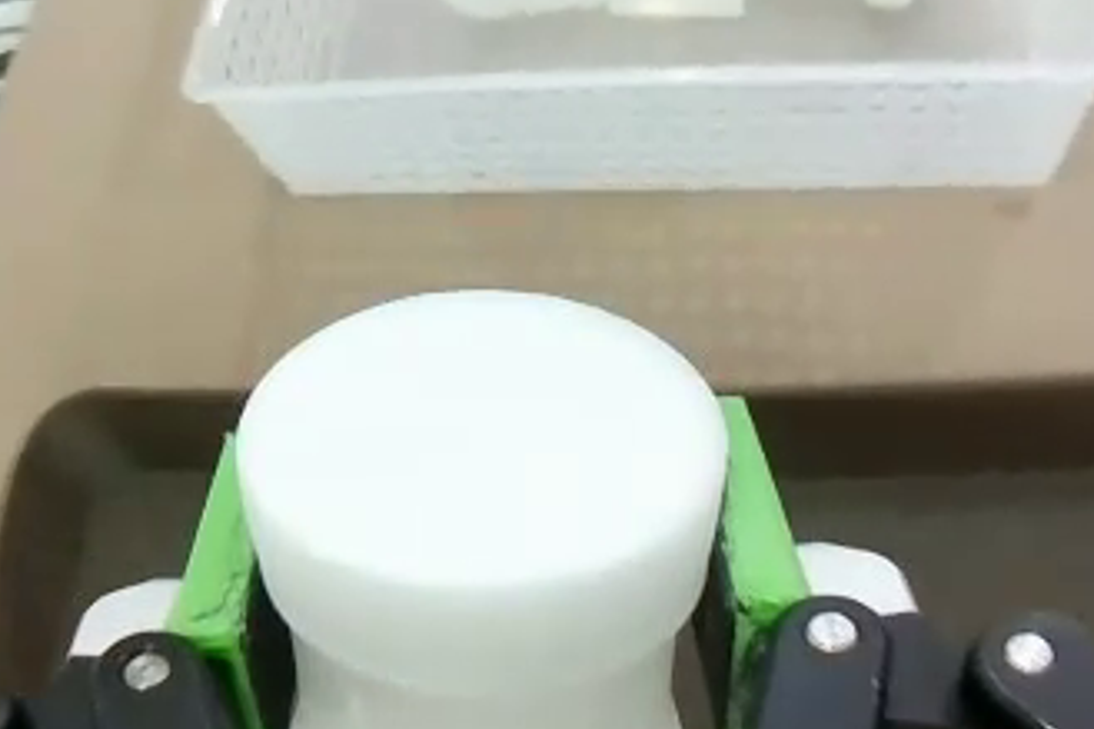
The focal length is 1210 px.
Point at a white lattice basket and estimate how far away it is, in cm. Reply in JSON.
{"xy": [985, 34], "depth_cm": 40.3}
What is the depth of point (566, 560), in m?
0.105
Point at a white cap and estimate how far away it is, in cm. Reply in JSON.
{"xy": [477, 471], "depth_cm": 11.7}
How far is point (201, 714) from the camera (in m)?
0.096
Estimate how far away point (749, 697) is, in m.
0.105
